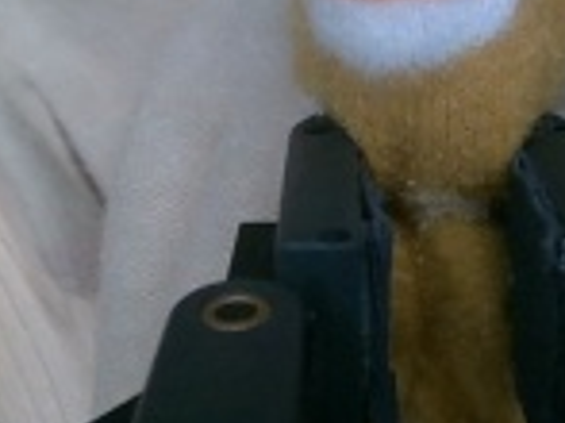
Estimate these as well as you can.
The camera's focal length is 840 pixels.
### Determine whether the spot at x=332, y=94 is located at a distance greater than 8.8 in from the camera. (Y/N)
N

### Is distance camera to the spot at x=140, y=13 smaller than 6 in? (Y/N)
N

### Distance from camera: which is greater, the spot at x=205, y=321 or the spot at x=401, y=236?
the spot at x=401, y=236

